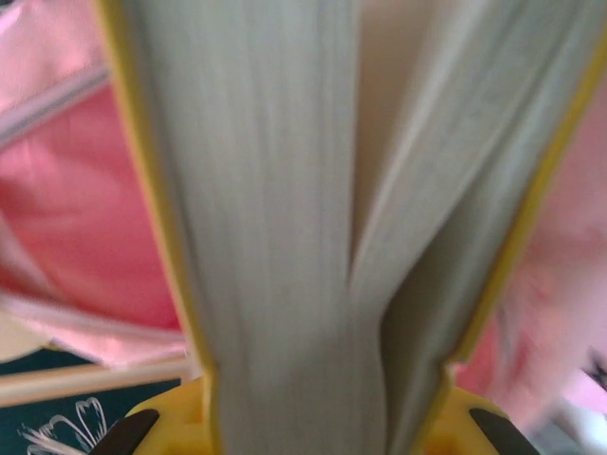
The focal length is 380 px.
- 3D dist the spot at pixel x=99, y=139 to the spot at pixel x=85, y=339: 12.0cm
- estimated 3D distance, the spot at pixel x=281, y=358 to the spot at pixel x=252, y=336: 0.6cm
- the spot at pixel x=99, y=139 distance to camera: 19.8cm
